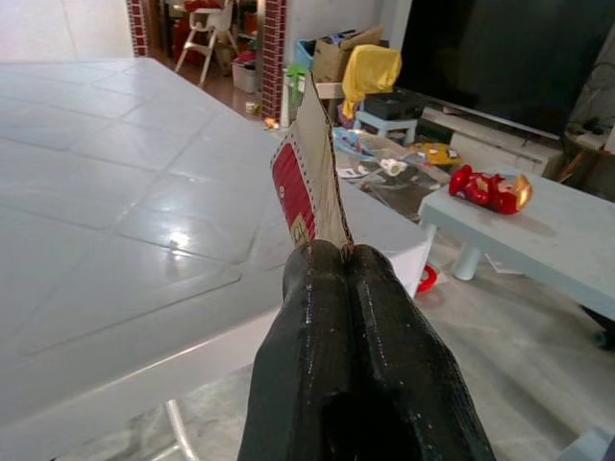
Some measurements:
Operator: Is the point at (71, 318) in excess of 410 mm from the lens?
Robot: No
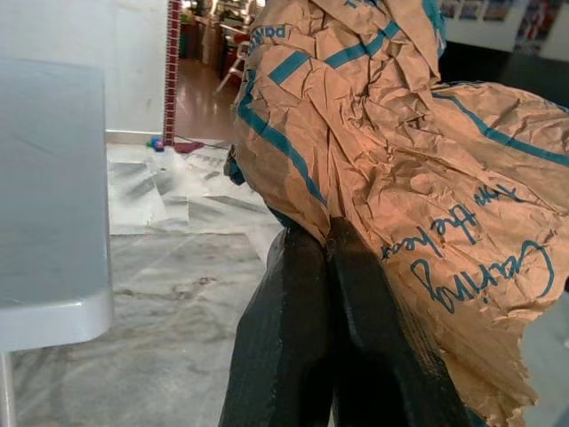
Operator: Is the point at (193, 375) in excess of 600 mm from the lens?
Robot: Yes
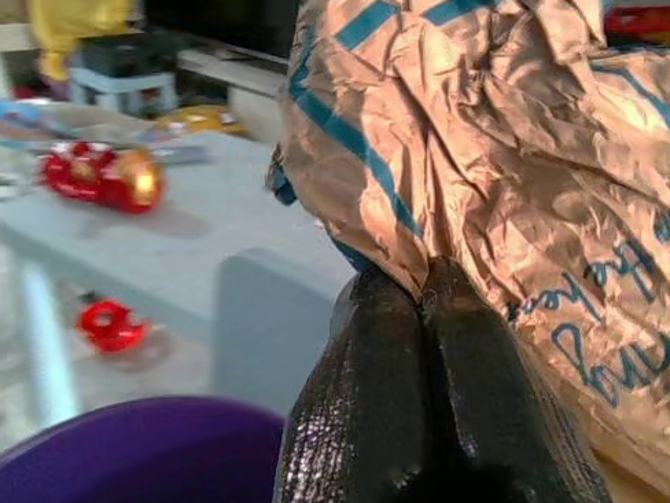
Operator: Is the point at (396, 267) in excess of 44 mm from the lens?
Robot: Yes
